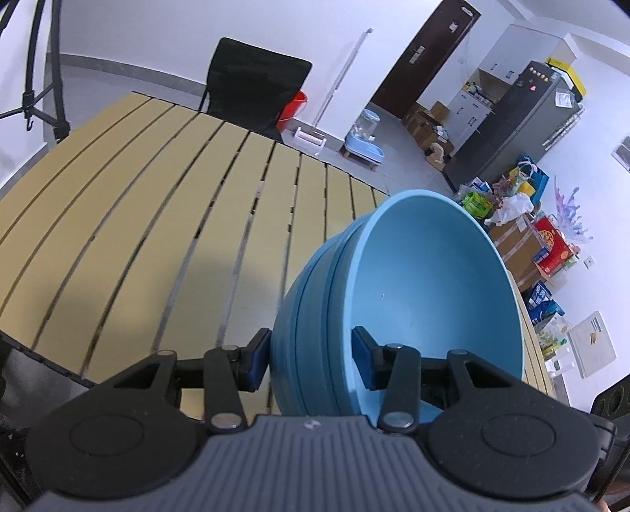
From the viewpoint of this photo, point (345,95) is 157 centimetres away.
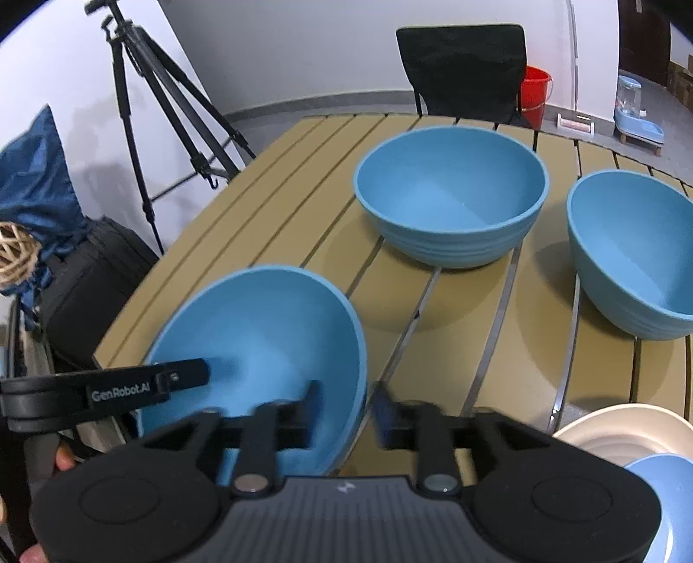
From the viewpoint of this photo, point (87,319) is 39 centimetres away.
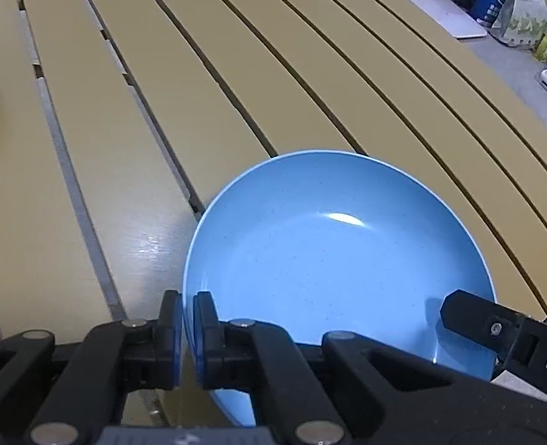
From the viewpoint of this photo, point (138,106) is 27 centimetres away.
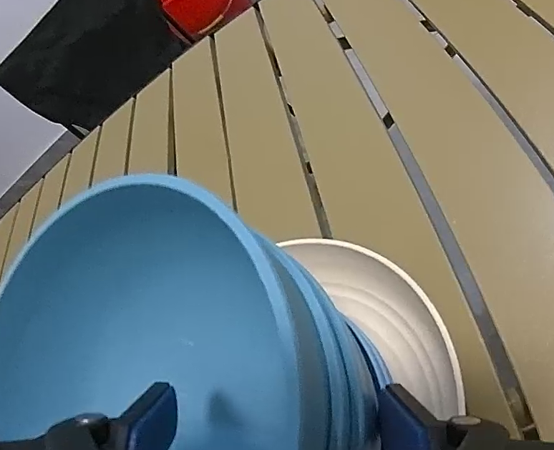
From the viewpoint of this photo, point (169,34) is 106 centimetres away.
